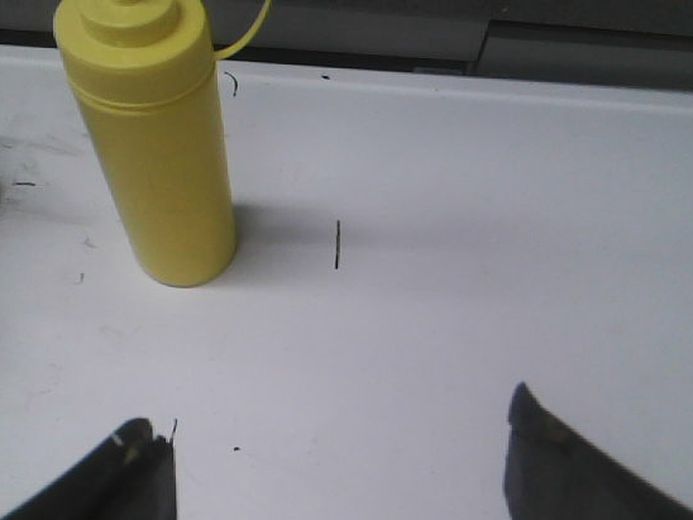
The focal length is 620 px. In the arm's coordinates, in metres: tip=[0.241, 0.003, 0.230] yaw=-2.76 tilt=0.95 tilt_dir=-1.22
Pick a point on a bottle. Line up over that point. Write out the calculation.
Bottle: pixel (138, 57)
Where the gripper would land: below the image
Error right in the image: about -0.071 m
Error up in the image: about 0.169 m
Image right, in the arm's axes = (cos(yaw), sin(yaw)) = (cos(-2.76), sin(-2.76)) = (-0.928, -0.372)
Image up, in the arm's axes = (-sin(yaw), cos(yaw)) = (0.372, -0.928)
Move = error right * image right + error up * image up = -0.071 * (-0.928, -0.372) + 0.169 * (0.372, -0.928) = (0.129, -0.130) m
Goal = tip + move = (0.241, 0.003) + (0.129, -0.130) = (0.370, -0.127) m
Distance to move = sqrt(0.129^2 + (-0.130)^2) = 0.183 m
Lined up already (within 0.02 m)? 0.183 >= 0.02, so no
